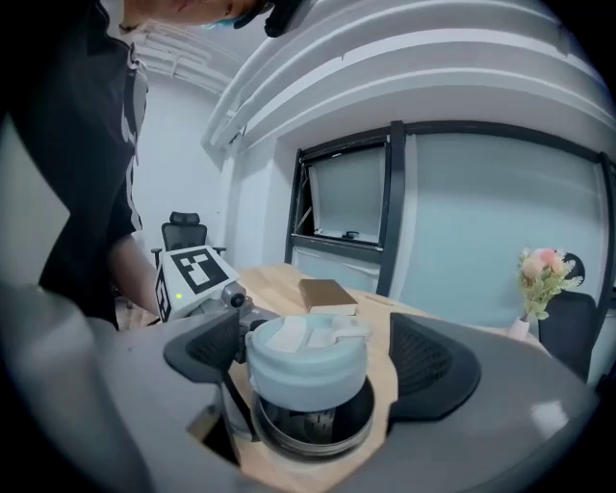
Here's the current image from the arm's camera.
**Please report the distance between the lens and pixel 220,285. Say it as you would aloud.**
Fourteen centimetres

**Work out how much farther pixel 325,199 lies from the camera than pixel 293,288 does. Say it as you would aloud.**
Eighty centimetres

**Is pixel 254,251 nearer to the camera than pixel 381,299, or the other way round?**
Pixel 381,299

